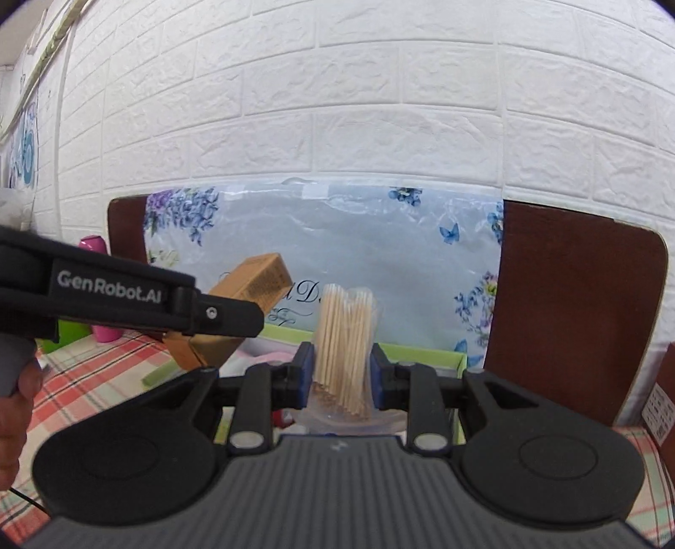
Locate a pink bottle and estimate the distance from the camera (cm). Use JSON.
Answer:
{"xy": [107, 333], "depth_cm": 46.4}

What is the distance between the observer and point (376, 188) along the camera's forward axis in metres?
0.296

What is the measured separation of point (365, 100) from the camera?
0.958 ft

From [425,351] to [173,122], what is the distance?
1.524ft

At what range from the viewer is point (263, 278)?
0.178m

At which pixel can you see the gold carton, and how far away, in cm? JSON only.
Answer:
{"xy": [253, 283], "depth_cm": 17.1}

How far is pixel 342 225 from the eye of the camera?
0.312 m

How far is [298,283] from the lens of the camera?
1.135ft

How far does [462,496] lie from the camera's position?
0.040 m

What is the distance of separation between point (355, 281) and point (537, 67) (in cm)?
30.1

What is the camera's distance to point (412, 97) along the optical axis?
0.275m

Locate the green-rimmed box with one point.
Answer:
(422, 359)

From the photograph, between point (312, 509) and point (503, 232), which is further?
point (503, 232)

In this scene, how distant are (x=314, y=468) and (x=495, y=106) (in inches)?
12.68

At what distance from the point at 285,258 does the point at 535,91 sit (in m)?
0.323

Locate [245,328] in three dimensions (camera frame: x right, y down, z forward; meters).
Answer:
(-0.039, 0.023, 0.127)

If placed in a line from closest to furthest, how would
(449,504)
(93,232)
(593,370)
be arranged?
(449,504), (593,370), (93,232)

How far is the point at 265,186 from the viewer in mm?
339

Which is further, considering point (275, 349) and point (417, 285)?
point (275, 349)

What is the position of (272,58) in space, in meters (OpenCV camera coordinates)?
(-0.080, -0.261, 0.311)
